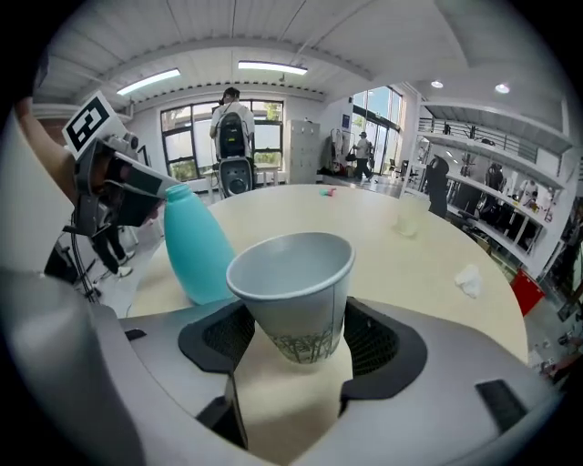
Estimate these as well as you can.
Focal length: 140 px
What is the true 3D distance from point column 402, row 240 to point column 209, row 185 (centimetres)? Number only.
198.9
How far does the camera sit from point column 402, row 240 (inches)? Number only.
11.4
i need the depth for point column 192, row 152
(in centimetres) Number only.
302.3
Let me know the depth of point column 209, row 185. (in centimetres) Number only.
155.6
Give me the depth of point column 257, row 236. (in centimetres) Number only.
29.5
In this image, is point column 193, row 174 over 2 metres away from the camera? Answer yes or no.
Yes
